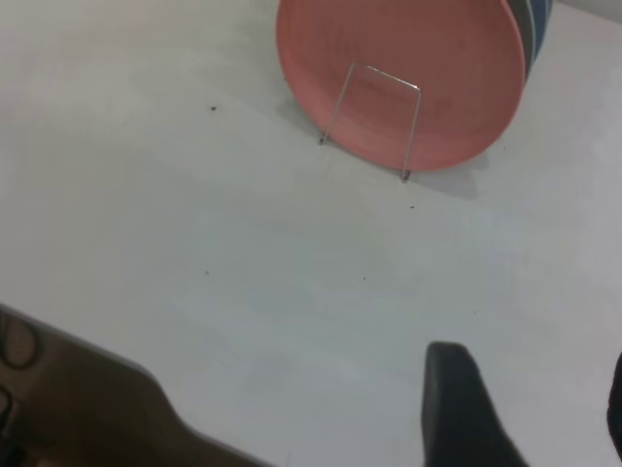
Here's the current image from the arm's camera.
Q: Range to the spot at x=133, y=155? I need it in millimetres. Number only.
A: 521
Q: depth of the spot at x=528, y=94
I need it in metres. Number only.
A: 0.603
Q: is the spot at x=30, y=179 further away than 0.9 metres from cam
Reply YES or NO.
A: NO
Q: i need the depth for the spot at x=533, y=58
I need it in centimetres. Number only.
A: 45.0
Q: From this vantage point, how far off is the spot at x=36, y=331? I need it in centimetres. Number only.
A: 43.8
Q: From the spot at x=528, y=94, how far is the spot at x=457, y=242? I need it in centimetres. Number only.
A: 20.2
